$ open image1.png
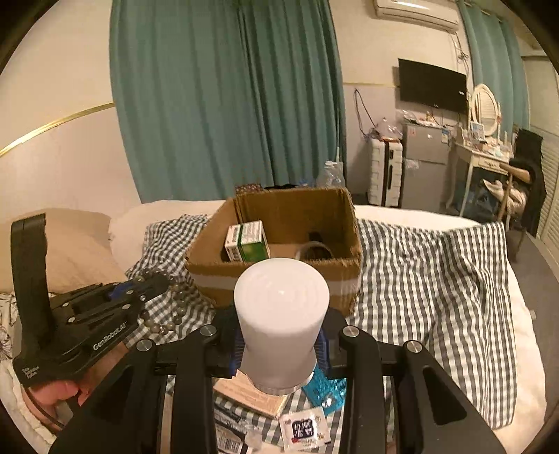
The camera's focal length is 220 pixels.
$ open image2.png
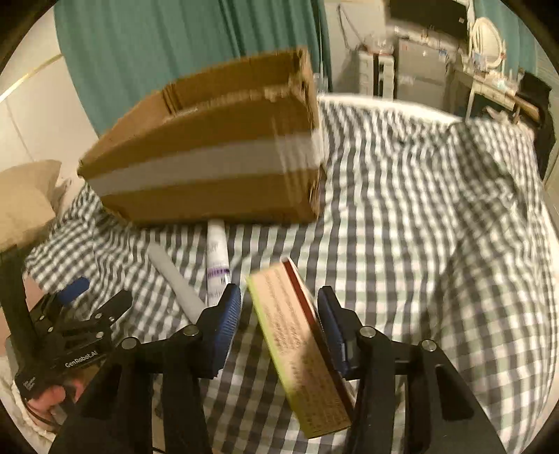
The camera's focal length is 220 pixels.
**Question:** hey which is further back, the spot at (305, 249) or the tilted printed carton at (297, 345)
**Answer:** spot at (305, 249)

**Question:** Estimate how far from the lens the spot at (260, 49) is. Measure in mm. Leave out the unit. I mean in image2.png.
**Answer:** 1484

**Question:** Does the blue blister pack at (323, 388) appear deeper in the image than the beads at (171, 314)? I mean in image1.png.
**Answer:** no

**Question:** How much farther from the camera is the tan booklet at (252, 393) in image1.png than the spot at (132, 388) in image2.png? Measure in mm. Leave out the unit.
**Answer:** 197

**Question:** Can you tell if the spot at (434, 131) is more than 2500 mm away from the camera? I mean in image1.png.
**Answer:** no

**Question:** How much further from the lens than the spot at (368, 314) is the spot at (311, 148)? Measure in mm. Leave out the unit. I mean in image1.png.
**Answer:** 1814

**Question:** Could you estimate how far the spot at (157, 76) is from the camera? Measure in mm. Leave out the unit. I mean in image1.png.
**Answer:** 853

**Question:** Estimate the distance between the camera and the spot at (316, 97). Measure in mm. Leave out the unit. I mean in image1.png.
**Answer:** 1810

